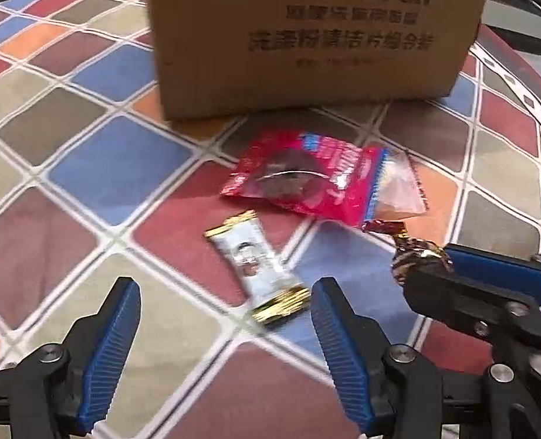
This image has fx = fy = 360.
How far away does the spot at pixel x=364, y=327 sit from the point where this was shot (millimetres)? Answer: Approximately 90 millimetres.
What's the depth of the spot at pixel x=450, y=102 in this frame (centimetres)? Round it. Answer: The camera is 27 centimetres from the spot at pixel x=450, y=102.
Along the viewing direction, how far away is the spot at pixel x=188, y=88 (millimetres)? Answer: Roughly 195 millimetres from the viewpoint.
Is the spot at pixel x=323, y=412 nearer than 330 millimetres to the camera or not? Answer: Yes.
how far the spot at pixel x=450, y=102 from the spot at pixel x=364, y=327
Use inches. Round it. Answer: Approximately 10 inches.
